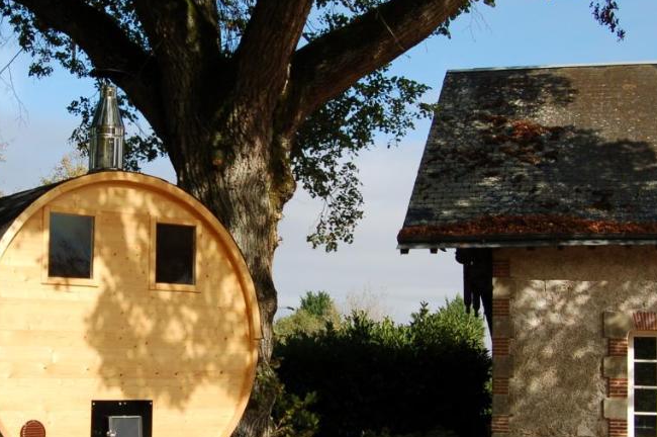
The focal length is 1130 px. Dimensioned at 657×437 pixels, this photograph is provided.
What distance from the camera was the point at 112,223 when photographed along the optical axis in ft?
28.2

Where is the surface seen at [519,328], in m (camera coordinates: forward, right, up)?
(15.69, 2.58, -1.49)

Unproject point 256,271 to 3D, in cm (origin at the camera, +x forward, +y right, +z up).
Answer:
(1176, -75, -55)

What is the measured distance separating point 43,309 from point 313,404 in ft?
36.5

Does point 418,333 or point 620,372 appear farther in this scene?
point 418,333

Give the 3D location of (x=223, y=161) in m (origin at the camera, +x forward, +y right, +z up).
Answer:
(11.52, -1.07, 0.58)

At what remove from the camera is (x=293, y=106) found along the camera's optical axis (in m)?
12.2

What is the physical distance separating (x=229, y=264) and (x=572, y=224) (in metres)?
7.29

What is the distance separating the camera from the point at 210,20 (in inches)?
476

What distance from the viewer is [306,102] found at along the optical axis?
12.3 meters

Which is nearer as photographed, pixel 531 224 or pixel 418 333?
pixel 531 224

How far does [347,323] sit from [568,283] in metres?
5.43

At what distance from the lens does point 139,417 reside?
855cm

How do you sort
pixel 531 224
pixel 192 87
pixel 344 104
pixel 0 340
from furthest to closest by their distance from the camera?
pixel 344 104 → pixel 531 224 → pixel 192 87 → pixel 0 340

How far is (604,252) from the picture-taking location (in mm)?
15677

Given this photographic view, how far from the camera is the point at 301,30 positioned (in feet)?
37.9

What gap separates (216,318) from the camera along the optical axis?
9173mm

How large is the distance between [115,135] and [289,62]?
3.10 meters

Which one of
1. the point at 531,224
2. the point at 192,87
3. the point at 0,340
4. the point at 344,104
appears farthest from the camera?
the point at 344,104

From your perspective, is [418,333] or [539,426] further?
[418,333]

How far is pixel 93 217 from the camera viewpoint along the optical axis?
333 inches

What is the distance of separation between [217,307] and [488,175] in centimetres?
828

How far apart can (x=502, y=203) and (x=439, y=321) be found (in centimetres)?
559
